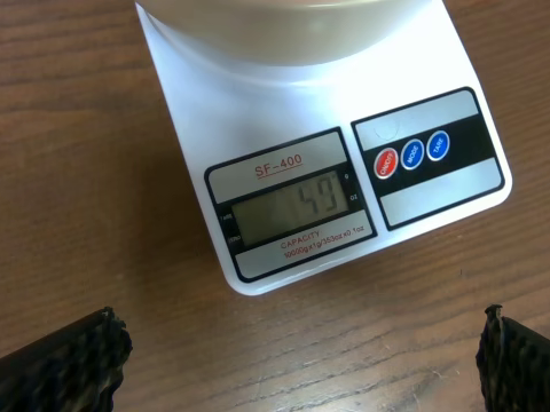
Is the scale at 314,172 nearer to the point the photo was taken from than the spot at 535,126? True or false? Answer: True
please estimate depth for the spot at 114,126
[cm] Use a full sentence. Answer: From where the picture was taken, the spot at 114,126 is about 19.6 cm away.
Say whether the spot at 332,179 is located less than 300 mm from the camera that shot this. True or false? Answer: True
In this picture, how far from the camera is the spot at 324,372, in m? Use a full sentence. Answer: From where the picture was taken, the spot at 324,372 is about 0.176 m away.
